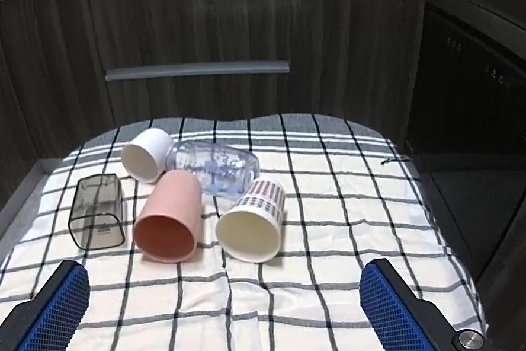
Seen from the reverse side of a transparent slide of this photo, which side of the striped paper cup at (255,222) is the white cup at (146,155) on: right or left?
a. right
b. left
a
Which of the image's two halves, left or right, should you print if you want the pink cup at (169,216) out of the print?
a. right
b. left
a
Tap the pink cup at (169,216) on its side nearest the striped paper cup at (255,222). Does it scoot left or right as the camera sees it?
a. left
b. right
a
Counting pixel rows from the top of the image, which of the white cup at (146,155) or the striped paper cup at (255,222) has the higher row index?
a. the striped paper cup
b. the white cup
a
